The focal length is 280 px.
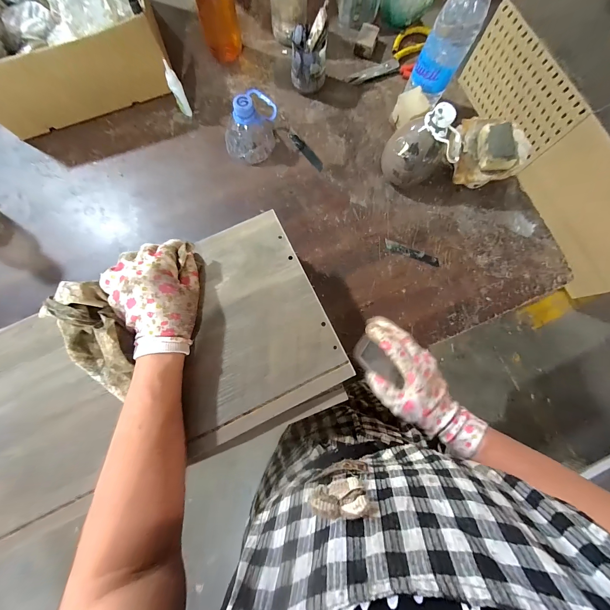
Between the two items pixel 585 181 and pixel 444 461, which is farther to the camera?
pixel 585 181

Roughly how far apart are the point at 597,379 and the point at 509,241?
1.267 metres

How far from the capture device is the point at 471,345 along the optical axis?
122.4 centimetres

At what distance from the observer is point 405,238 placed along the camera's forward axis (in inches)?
19.26

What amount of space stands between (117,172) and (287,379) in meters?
0.491

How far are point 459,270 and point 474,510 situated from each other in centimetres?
38.3

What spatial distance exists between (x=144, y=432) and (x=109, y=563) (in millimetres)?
98

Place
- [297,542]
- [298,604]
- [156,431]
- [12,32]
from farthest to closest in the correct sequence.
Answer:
[12,32] → [156,431] → [297,542] → [298,604]

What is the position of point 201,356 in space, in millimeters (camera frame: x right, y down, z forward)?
(-129, 64, 341)

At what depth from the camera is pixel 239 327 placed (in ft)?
1.128

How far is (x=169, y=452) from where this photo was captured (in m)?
0.284

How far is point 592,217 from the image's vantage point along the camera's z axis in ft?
3.165

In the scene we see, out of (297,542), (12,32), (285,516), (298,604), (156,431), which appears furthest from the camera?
(12,32)

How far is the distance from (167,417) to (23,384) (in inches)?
7.50

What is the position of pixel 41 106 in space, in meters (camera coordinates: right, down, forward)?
(-0.457, -0.346, 0.479)

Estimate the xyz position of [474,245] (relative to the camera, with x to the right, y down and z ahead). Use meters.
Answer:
(0.300, -0.105, 0.487)

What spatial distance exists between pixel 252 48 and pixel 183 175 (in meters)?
0.292

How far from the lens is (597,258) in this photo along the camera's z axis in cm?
99.8

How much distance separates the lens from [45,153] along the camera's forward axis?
497mm

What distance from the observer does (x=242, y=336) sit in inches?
13.52

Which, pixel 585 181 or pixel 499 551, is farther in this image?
pixel 585 181

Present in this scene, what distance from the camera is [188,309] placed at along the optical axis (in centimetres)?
31.4

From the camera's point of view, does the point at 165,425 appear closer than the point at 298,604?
No
